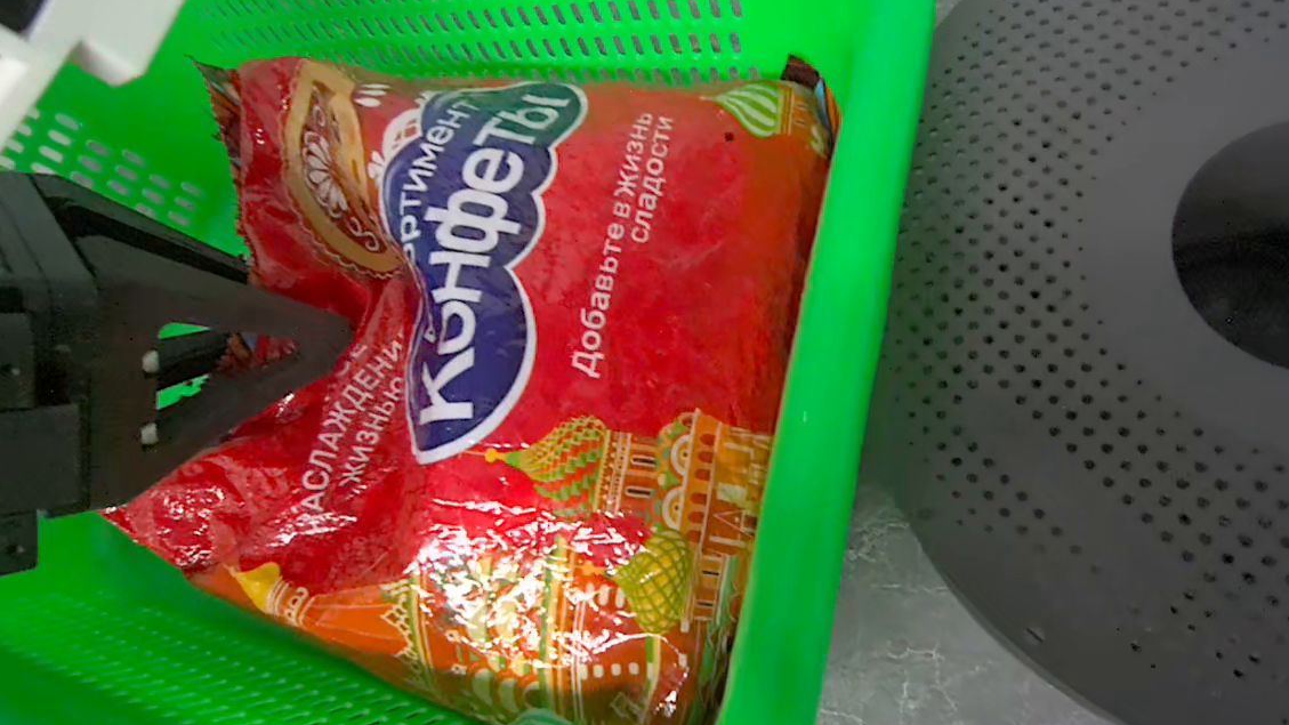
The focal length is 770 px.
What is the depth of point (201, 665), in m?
0.245
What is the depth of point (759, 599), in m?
0.145
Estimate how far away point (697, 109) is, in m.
0.243
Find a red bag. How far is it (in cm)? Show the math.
Location: (486, 508)
Opposite edges: (399, 685), (531, 82)
Size in the image = sqrt((531 - 399)^2 + (685 - 82)^2) = 617 px
True size: about 18.2 cm
Distance = focal length * true size / size in the image = 770 * 18.2 / 617 = 22.7 cm
